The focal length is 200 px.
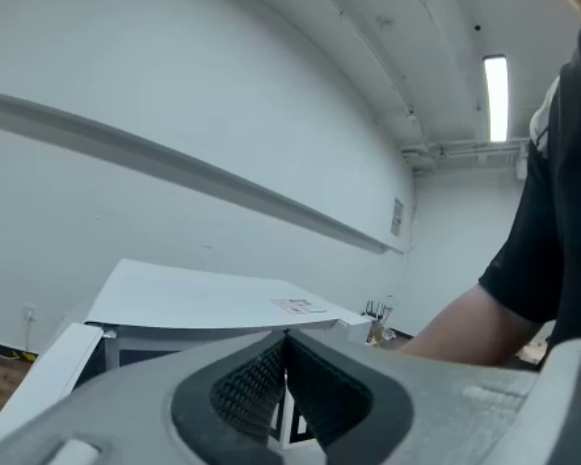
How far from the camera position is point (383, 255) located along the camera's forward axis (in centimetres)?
293.1

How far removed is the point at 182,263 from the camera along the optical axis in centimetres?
119.0

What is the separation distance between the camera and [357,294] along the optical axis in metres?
2.58

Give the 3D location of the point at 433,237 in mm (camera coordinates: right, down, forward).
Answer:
(2453, 76, 2985)

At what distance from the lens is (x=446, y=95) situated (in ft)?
5.80

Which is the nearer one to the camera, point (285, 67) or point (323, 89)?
point (285, 67)

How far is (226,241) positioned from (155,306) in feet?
3.98

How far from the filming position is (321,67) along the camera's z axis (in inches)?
63.94

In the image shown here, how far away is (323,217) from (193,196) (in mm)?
1187

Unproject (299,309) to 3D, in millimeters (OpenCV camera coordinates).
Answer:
(16, 137, 339)

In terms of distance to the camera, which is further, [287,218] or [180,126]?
[287,218]

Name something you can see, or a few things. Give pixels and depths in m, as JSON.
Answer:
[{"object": "microwave", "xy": [226, 294], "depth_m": 0.324}]

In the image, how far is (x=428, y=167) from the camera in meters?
3.08

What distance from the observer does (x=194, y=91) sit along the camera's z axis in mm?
978

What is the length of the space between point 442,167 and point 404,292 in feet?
7.72

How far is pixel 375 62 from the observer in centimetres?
159.2

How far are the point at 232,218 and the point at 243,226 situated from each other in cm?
10.4

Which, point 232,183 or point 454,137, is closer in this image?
point 232,183
